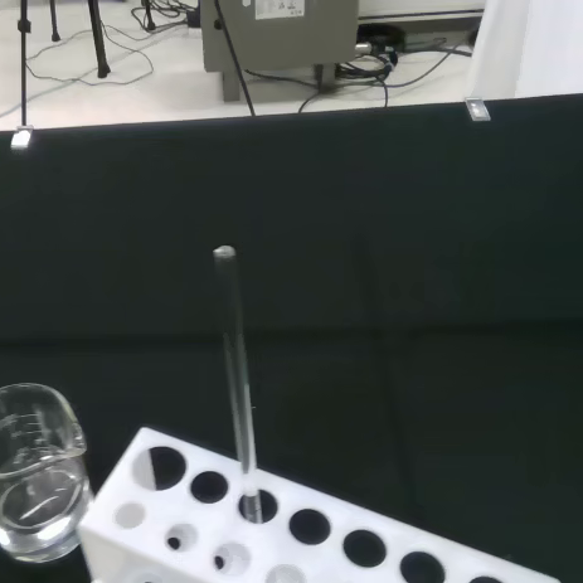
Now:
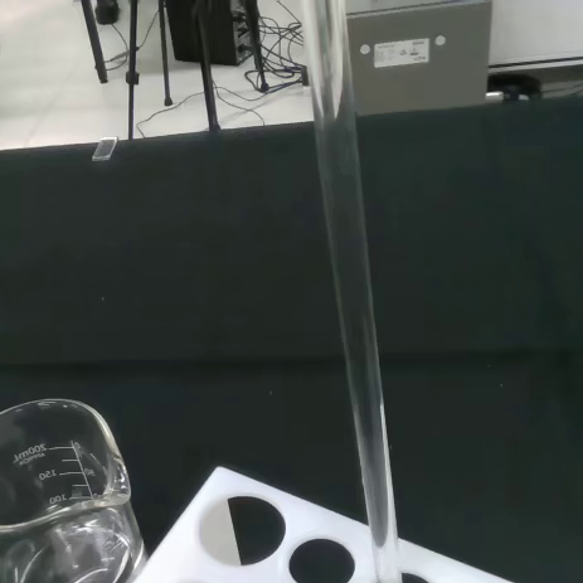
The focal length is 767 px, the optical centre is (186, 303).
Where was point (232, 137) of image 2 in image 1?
[133, 132]
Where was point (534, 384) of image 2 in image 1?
[356, 352]
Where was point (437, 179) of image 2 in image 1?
[298, 180]
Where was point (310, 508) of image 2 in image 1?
[203, 452]
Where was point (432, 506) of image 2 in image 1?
[283, 441]
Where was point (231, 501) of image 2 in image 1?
[151, 450]
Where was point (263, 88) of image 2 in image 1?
[150, 27]
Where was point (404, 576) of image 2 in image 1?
[259, 491]
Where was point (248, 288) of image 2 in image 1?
[152, 275]
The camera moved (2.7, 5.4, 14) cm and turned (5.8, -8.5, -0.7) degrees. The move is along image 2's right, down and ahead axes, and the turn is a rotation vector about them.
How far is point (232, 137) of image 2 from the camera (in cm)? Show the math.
Match in image 1: (133, 132)
Lens distortion: small
Corrected for the turn = (133, 132) rotated by (-5.8, 8.5, 0.7) degrees = (249, 212)
Parallax in y = 212 − 137 = 75 px
Pixels from centre = 212 − 303 = -91 px
Depth = (focal length × move down − pixels from centre × move ahead) / parallax = (767 × 5.4 − (-91) × 14) / 75 = (4141.8 − (-1274)) / 75 = 5415.8 / 75 = 72.2 cm
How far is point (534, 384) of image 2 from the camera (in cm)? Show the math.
Match in image 1: (356, 352)
Lens distortion: small
Corrected for the turn = (356, 352) rotated by (-5.8, 8.5, 0.7) degrees = (482, 438)
Parallax in y = 438 − 384 = 54 px
Pixels from centre = 438 − 303 = 135 px
Depth = (focal length × move down − pixels from centre × move ahead) / parallax = (767 × 5.4 − 135 × 14) / 54 = (4141.8 − 1890) / 54 = 2251.8 / 54 = 41.7 cm
